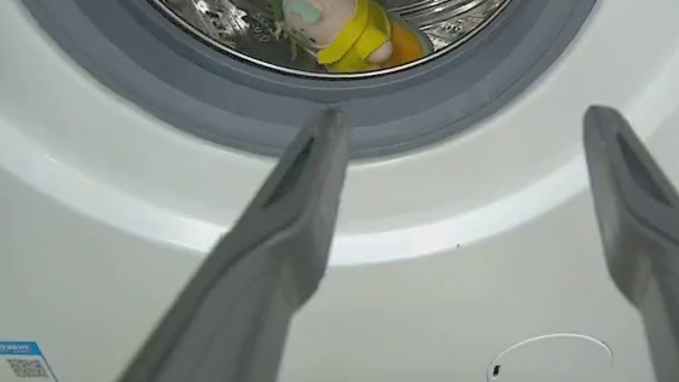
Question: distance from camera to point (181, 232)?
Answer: About 45.6cm.

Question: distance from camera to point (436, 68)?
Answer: About 42.0cm.

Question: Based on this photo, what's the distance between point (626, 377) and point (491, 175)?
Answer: About 27.9cm.

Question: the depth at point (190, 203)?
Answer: About 45.5cm.

